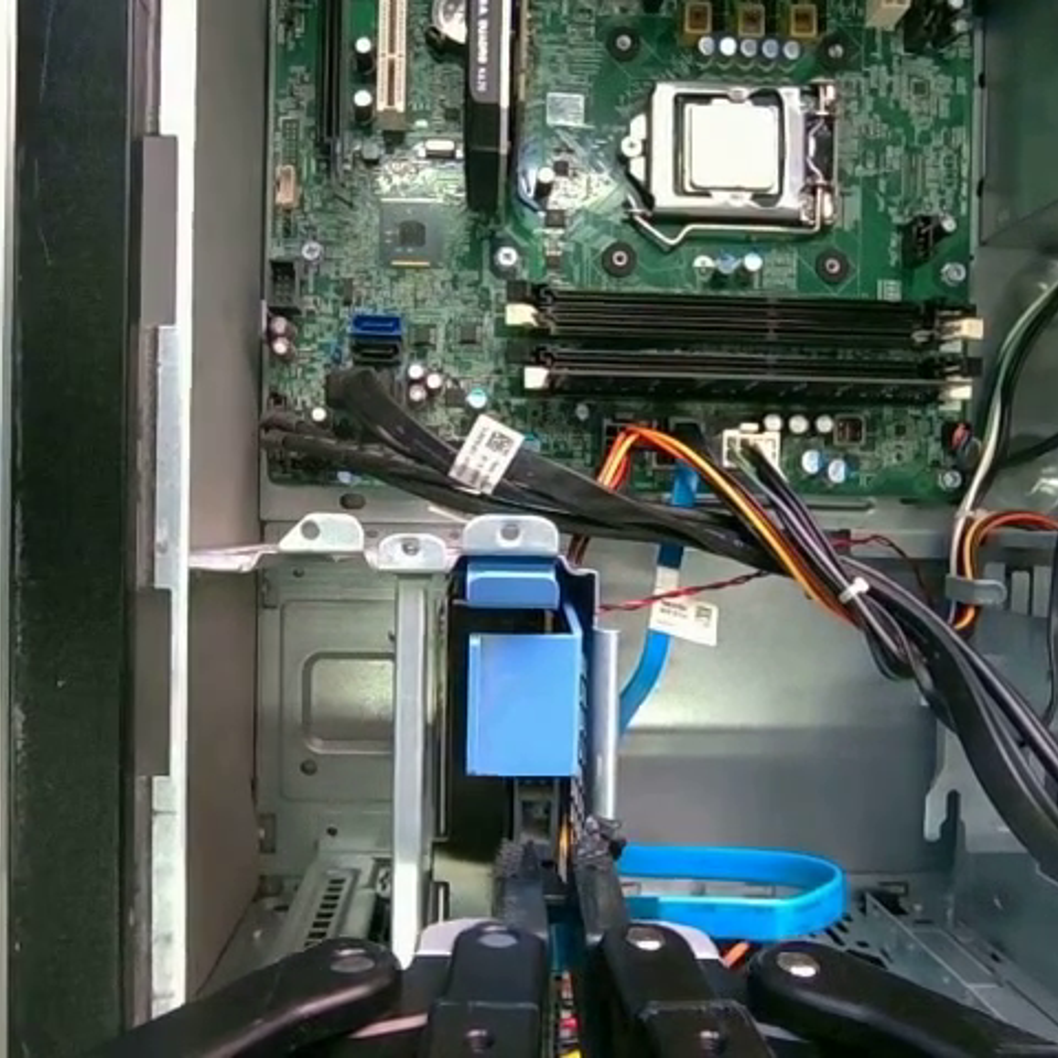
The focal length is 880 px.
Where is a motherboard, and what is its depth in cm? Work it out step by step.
Pixel: (583, 219)
Edges: (267, 251), (968, 251)
Apparent span = 968 - 267 = 701 px
Physical span ~ 24.3 cm
Depth = focal length * physical span / apparent span = 880 * 24.3 / 701 = 30.5 cm
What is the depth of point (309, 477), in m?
0.299
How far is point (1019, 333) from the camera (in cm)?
29.9
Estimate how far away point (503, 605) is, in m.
0.158
